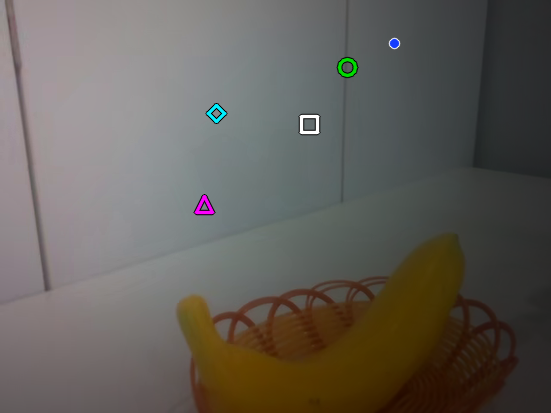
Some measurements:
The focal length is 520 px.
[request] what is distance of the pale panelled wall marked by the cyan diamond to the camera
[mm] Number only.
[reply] 512
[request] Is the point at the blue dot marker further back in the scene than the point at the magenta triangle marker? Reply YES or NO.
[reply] YES
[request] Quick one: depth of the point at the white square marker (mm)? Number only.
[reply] 612
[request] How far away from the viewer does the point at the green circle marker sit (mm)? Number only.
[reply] 638
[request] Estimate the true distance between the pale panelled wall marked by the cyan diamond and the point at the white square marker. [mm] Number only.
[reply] 140
